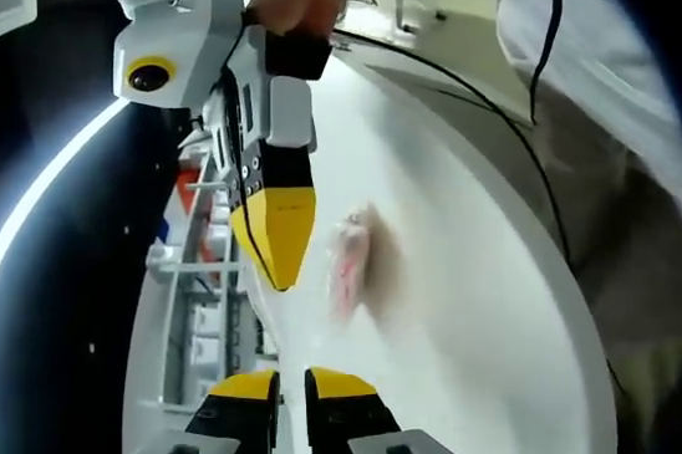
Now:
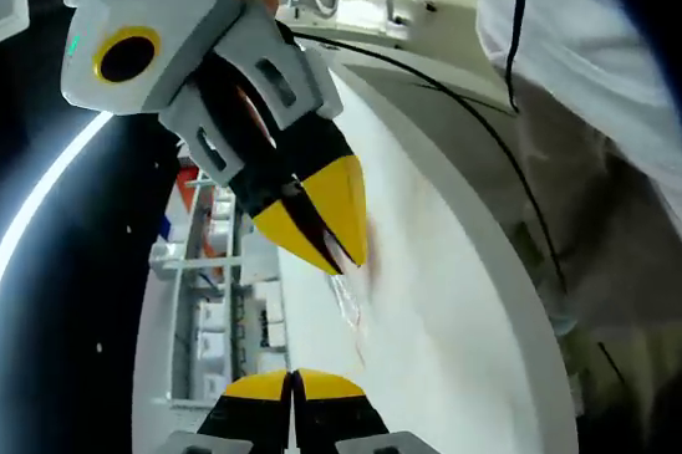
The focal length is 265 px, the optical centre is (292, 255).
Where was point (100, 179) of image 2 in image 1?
[100, 179]
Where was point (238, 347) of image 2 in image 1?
[232, 354]
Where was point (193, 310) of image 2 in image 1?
[188, 314]
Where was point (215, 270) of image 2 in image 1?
[212, 275]
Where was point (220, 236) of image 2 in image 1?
[218, 241]
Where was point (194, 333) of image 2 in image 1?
[188, 338]
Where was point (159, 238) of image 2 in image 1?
[157, 240]
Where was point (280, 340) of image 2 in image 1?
[275, 347]
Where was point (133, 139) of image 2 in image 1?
[135, 139]
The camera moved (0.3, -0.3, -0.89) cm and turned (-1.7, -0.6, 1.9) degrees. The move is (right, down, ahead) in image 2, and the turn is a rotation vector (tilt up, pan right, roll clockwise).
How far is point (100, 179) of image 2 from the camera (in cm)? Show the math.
Same point in image 1: (100, 179)
Lens distortion: too large to triangulate
Depth by eye ≈ 246.5 cm
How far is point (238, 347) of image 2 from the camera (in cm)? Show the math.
Same point in image 1: (232, 354)
Lens distortion: too large to triangulate
Depth by eye ≈ 286.5 cm
